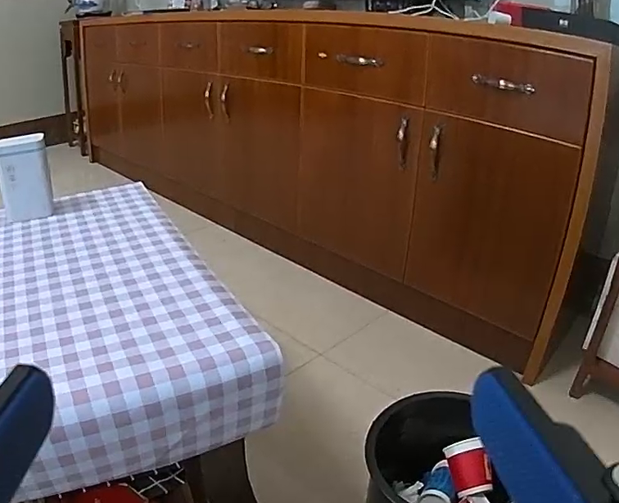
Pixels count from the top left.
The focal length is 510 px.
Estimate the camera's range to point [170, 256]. Estimated at 0.612 m.
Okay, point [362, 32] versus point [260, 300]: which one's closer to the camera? That would be point [362, 32].
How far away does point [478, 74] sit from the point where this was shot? 0.971 m, roughly.
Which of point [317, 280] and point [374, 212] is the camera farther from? Point [317, 280], it's more distant.
